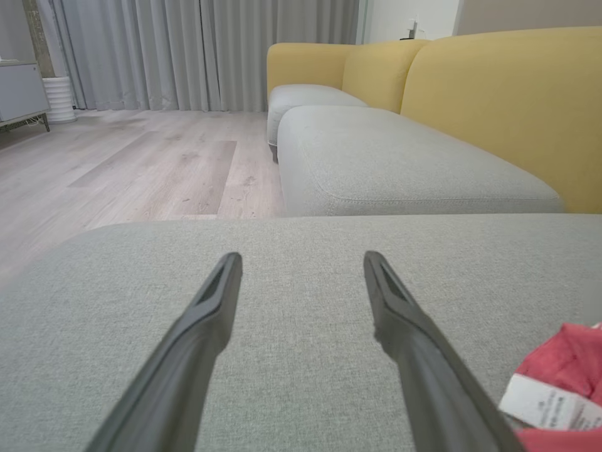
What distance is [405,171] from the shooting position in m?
0.64

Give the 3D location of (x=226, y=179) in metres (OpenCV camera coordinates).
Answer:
(-0.381, -0.237, 1.572)

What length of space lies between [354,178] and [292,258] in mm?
351

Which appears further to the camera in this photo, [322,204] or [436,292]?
[322,204]

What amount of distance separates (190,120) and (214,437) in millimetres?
3157

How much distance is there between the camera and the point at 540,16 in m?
1.10

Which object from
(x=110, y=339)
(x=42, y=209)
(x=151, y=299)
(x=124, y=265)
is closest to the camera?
(x=110, y=339)

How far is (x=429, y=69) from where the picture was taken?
129.4 centimetres

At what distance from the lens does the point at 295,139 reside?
1002mm

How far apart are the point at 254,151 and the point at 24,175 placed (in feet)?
4.06

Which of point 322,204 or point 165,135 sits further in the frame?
point 165,135

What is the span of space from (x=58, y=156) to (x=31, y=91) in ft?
2.50

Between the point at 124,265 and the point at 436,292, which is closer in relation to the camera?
the point at 436,292

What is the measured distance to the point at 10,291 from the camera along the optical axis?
279 millimetres

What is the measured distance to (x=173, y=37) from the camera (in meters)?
3.09

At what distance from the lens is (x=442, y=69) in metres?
1.20

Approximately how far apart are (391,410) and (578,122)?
81.0 centimetres

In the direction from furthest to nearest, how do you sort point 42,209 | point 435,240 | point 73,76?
1. point 73,76
2. point 42,209
3. point 435,240

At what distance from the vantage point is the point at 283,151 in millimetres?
1175

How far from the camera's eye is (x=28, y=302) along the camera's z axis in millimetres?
261

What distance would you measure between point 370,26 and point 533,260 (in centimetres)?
320.2

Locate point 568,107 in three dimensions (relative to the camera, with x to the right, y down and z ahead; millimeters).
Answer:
(608, -272, 682)

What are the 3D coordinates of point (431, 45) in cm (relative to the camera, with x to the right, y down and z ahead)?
(56.4, -78.3, 134.0)
